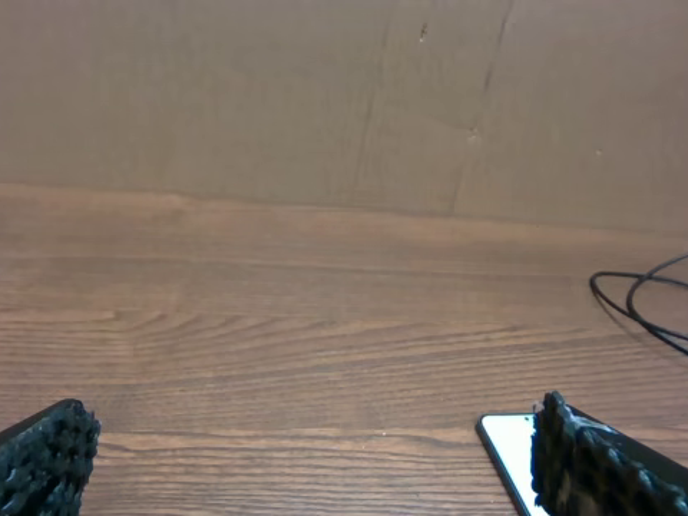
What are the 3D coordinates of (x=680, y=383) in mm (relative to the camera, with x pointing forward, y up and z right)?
(419, -110, 293)

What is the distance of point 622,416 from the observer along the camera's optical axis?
0.369 metres

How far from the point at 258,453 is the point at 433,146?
46.8cm

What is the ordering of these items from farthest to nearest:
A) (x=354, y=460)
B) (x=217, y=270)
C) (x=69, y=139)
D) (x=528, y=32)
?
(x=528, y=32) > (x=69, y=139) > (x=217, y=270) > (x=354, y=460)

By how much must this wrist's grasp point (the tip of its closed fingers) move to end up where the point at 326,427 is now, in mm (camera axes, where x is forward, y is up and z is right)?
(214, -79, -6)

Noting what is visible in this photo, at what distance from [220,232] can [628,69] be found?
56.4cm

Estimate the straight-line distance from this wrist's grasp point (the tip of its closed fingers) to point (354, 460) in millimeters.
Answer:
217

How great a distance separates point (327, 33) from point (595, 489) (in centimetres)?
54.9

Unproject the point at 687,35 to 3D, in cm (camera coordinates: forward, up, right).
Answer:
(61.4, 28.5, 43.7)

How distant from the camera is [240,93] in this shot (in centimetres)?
55.0

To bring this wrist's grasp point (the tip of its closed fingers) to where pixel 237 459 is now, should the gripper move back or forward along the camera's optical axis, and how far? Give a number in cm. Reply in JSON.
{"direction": "forward", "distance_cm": 18.1}

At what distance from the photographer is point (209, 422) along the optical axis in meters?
0.296

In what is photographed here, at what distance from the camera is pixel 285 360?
35.8 centimetres

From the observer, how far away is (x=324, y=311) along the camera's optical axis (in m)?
0.424

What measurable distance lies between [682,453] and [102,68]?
0.650 m

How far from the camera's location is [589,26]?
58.7cm

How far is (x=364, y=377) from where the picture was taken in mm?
357

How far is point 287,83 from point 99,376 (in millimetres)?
392

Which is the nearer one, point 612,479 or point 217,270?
point 612,479

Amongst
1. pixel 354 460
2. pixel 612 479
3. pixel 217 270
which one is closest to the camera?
pixel 612 479

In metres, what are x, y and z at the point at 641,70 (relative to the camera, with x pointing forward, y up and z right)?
(0.627, 0.245, 0.389)

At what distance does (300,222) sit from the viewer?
0.578 meters

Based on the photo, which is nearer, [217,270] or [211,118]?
[217,270]

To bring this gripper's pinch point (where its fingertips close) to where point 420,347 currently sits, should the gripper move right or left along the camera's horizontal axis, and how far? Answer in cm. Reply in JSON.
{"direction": "right", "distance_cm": 7.1}

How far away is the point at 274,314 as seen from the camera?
40.7cm

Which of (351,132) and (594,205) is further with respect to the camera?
(594,205)

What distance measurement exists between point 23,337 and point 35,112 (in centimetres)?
32.1
